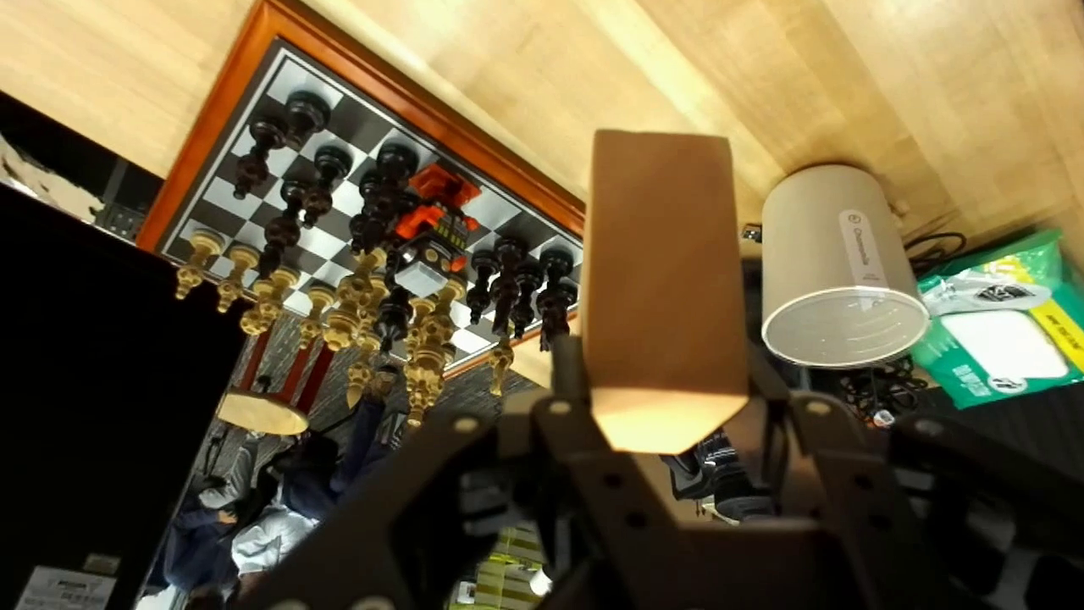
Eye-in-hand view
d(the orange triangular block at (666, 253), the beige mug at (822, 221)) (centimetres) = 31.2
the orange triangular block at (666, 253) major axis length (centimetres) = 8.7
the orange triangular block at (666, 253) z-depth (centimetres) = 15.6
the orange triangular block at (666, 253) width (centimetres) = 4.0
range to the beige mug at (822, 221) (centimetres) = 42.1
